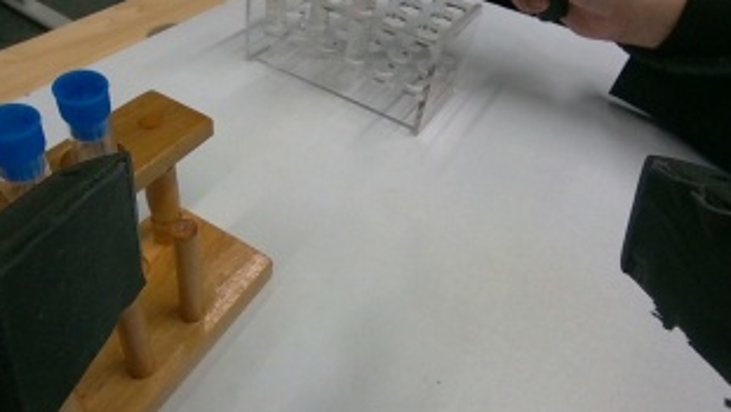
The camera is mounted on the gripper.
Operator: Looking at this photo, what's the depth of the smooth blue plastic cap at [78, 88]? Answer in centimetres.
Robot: 15.9 cm
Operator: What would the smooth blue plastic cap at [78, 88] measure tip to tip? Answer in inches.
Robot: 0.8 in
